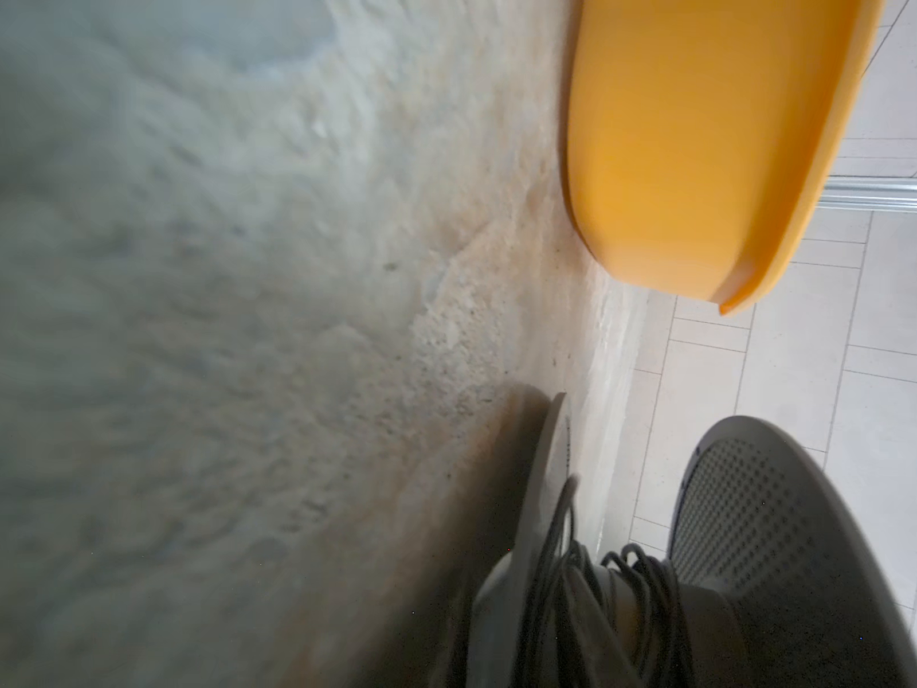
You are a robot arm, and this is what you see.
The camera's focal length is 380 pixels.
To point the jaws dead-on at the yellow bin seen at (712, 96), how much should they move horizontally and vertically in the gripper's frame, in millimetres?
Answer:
right: 48, then up: 100
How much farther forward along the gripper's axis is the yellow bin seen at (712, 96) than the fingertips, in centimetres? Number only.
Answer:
4.4
